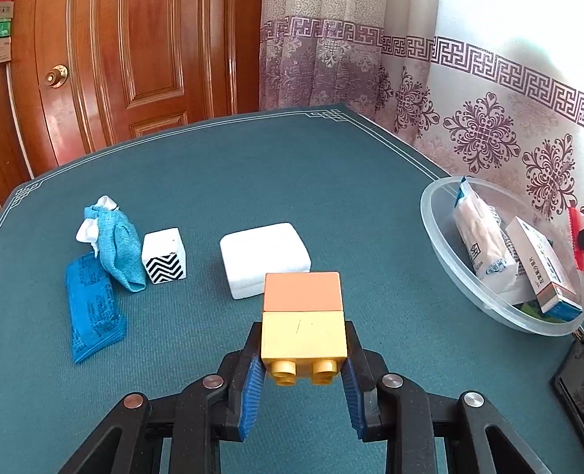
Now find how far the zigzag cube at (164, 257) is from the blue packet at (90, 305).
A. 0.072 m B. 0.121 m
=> A. 0.072 m
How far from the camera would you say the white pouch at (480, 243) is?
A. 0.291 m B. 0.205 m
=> B. 0.205 m
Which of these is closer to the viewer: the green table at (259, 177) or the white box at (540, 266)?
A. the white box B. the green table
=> A. the white box
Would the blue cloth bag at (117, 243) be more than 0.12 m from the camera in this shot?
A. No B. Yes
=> B. Yes
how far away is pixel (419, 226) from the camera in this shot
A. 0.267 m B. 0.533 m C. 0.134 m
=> A. 0.267 m
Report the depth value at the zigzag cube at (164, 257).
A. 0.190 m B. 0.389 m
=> A. 0.190 m
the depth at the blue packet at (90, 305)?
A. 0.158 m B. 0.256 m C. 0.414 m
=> A. 0.158 m
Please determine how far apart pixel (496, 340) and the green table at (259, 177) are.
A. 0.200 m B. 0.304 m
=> B. 0.304 m
